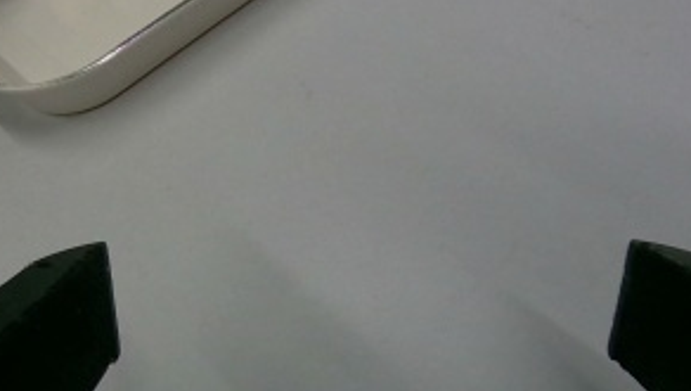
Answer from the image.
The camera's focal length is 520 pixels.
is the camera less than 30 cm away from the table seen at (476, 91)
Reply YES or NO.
YES
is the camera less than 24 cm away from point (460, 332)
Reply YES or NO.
YES
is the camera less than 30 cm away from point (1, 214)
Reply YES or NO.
YES
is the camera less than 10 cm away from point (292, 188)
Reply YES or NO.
NO
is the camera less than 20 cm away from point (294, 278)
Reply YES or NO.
YES
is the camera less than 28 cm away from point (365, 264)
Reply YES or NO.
YES
